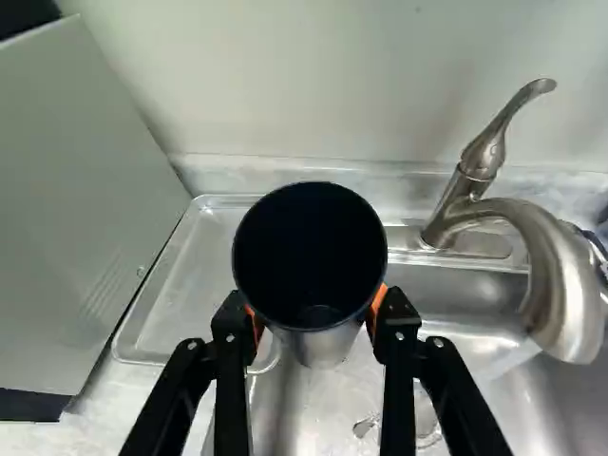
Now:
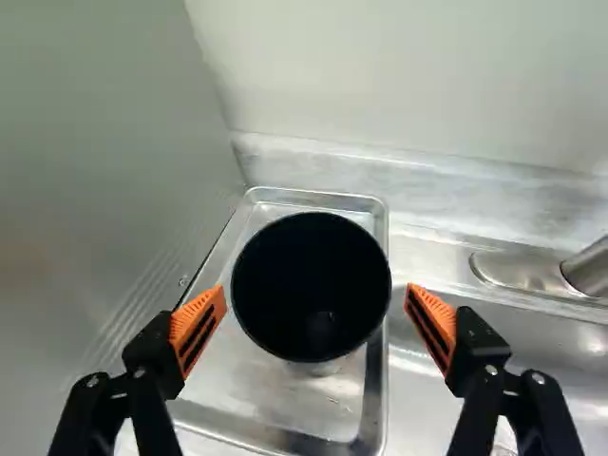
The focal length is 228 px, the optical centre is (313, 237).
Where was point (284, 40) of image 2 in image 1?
[199, 87]
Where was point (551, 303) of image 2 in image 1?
[414, 257]
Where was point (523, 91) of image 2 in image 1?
[368, 112]
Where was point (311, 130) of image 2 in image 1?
[235, 148]
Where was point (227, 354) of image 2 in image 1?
[180, 319]
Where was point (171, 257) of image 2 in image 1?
[129, 253]
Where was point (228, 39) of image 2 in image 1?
[158, 88]
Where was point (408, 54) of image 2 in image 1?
[286, 94]
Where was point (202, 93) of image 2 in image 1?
[140, 132]
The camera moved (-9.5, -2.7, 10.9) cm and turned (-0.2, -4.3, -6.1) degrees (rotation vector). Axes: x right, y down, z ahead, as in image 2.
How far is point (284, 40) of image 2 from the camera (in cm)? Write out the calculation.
Match in image 1: (199, 87)
Lens distortion: small
Without the rotation = (199, 87) rotated by (0.2, 4.3, 6.1) degrees = (235, 80)
Parallax in x = 235 - 284 = -49 px
Pixels from centre = 235 - 313 = -78 px
Depth = (focal length × move right - pixels from centre × move ahead) / parallax = (228 × (-9.5) - (-78) × 10.9) / (-49) = (-2166 - (-850.2)) / (-49) = -1315.8 / (-49) = 26.9 cm
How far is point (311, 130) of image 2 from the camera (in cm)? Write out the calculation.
Match in image 1: (235, 148)
Lens distortion: small
Without the rotation = (235, 148) rotated by (0.2, 4.3, 6.1) degrees = (263, 142)
Parallax in x = 263 - 311 = -48 px
Pixels from centre = 263 - 313 = -50 px
Depth = (focal length × move right - pixels from centre × move ahead) / parallax = (228 × (-9.5) - (-50) × 10.9) / (-48) = (-2166 - (-545)) / (-48) = -1621 / (-48) = 33.8 cm
